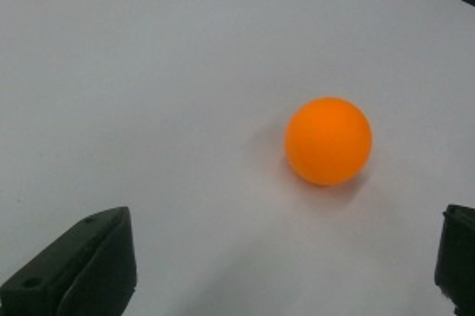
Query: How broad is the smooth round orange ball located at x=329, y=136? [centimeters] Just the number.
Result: 3.7
